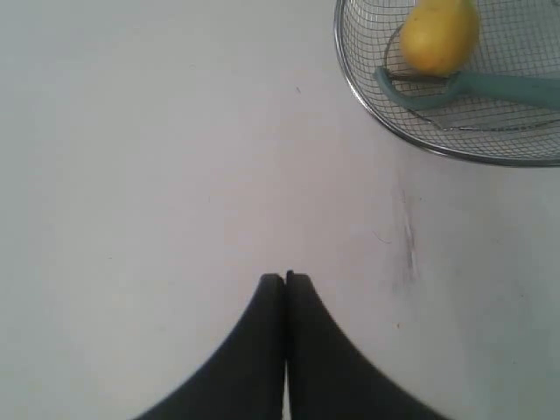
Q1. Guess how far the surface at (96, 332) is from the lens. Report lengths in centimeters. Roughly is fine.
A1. 33 cm or so.

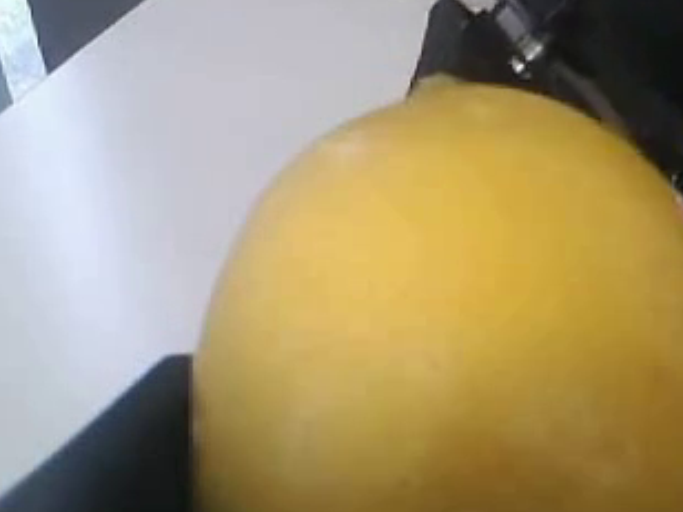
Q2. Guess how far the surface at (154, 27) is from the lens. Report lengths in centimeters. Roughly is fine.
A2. 75 cm or so.

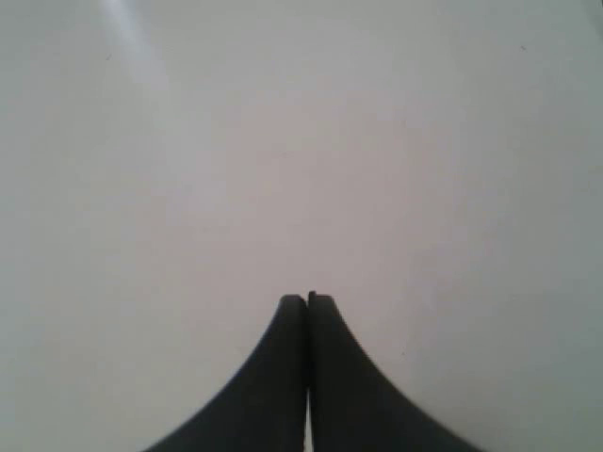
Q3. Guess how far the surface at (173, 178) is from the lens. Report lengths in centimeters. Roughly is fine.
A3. 32 cm or so.

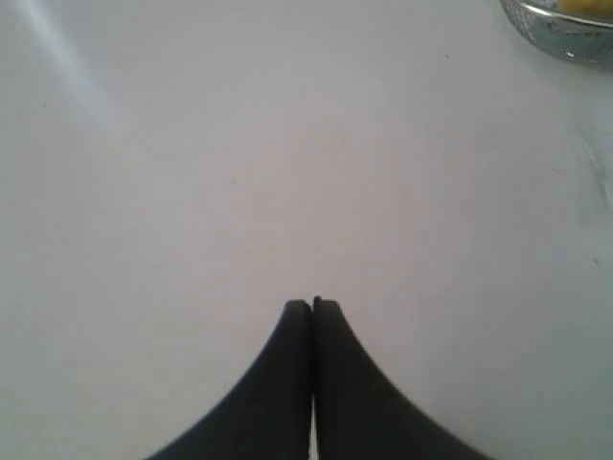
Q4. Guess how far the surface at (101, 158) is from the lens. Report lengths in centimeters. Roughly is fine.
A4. 37 cm or so.

